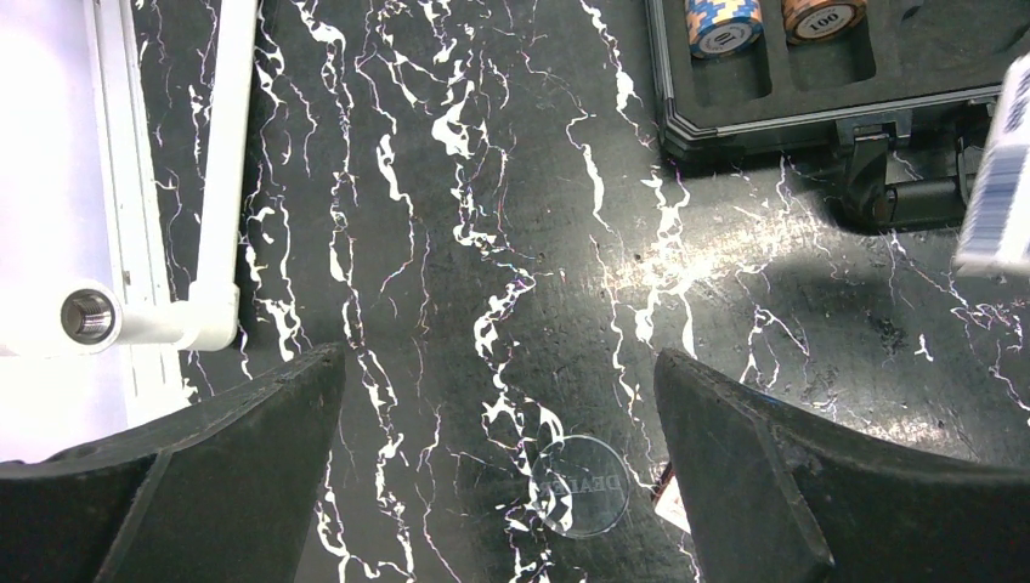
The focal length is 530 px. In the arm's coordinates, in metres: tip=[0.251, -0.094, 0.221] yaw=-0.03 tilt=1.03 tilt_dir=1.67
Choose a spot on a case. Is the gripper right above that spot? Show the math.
Case: pixel (888, 84)
Spot straight below the gripper: (564, 364)
Gap right in the image ≈ 0.180 m
Gap up in the image ≈ 0.146 m
Image right, in the arm's axes = (cos(yaw), sin(yaw)) = (cos(-0.03), sin(-0.03)) = (1.000, -0.030)
Image up, in the arm's axes = (-sin(yaw), cos(yaw)) = (0.030, 1.000)
Move = gap right × image right + gap up × image up = 0.180 × (1.000, -0.030) + 0.146 × (0.030, 1.000) = (0.184, 0.141) m
Target = tip + move = (0.251, -0.094) + (0.184, 0.141) = (0.435, 0.047) m
Length of the move = √(0.184² + 0.141²) = 0.232 m
Lined up (within 0.02 m)? 0.232 ≥ 0.02, so no
